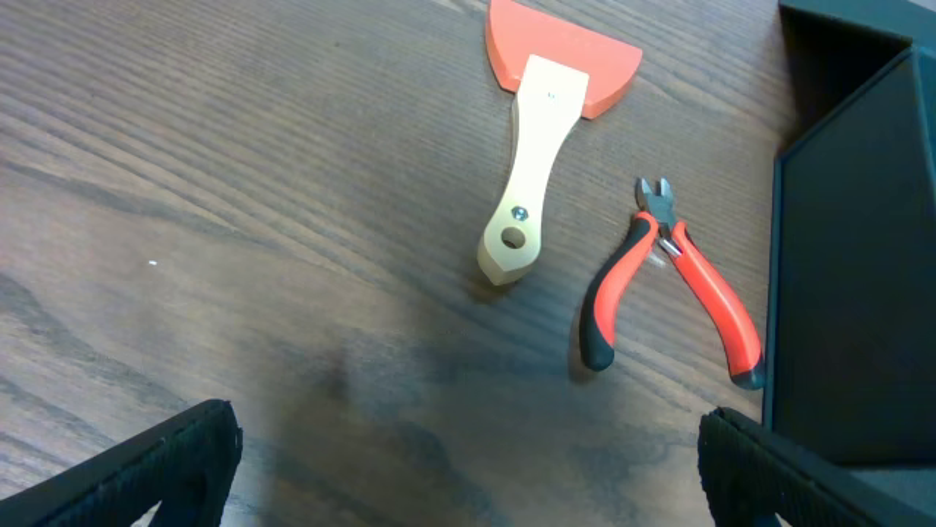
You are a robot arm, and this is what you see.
measured fingertip distance to the cream handle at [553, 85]:
197 millimeters
